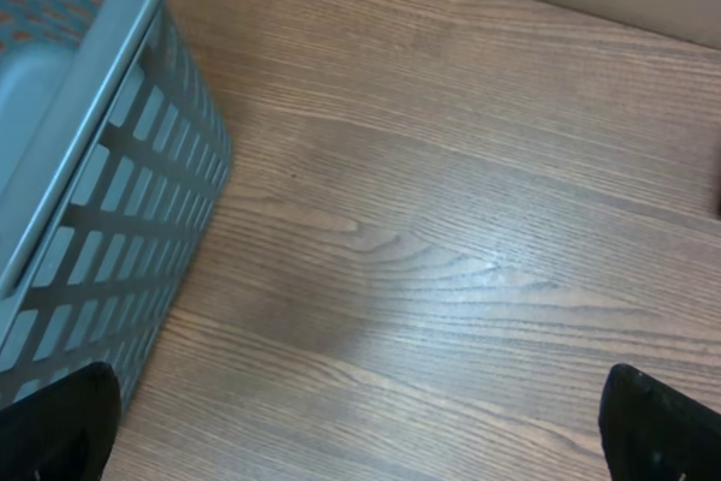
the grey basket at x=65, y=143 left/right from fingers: 9.5 cm to the left
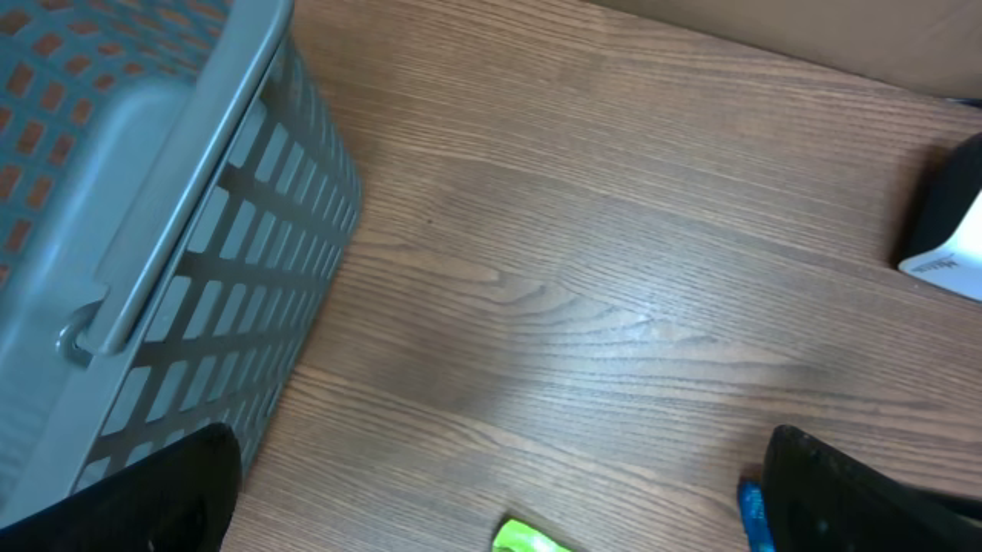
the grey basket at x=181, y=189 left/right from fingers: 9.4 cm to the left
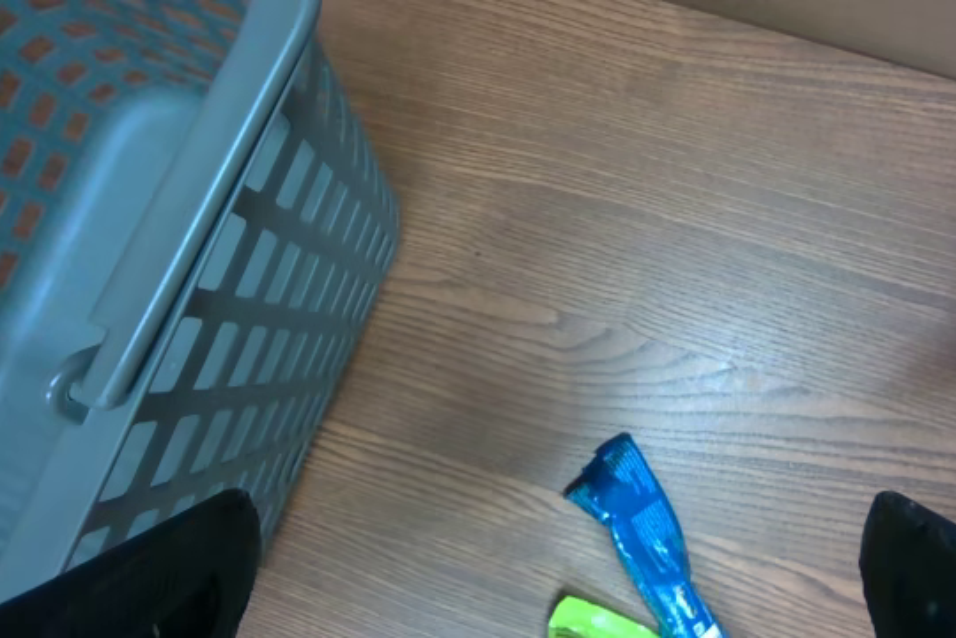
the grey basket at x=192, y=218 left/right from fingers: 9.4 cm to the left
